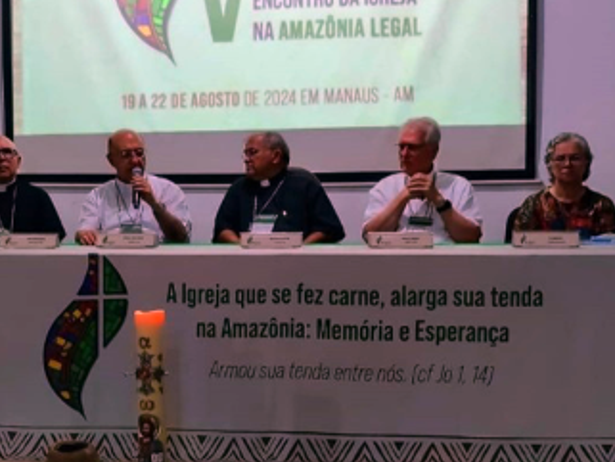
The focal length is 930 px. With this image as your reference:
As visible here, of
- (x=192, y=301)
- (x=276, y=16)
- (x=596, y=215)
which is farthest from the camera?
(x=276, y=16)

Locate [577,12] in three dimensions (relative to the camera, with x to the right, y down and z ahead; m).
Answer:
(1.24, -1.01, 4.55)

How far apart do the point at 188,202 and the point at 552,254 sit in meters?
2.31

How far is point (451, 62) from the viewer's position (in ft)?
14.9

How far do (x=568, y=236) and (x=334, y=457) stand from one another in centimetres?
92

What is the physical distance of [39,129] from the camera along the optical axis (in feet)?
15.0

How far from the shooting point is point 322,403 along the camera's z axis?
268 centimetres

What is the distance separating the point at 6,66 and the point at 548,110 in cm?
265

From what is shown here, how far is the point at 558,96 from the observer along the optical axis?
180 inches

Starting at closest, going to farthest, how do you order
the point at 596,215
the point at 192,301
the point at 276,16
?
the point at 192,301
the point at 596,215
the point at 276,16

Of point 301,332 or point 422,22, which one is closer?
point 301,332

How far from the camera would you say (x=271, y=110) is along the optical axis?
4.55 meters

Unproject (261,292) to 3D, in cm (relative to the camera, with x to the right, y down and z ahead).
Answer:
(-13, 18, 267)

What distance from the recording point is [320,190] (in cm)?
402

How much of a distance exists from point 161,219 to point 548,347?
5.43 feet

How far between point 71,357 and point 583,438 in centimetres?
146

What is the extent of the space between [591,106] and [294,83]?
1383mm

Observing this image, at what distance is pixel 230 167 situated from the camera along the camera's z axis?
4580 millimetres

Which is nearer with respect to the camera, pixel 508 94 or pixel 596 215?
pixel 596 215

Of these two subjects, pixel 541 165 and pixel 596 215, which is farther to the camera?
pixel 541 165

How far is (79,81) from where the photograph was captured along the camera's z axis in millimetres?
4548

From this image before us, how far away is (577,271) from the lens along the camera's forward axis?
2.70 meters

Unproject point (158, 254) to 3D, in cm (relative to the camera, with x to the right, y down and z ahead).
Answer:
(-44, 7, 268)
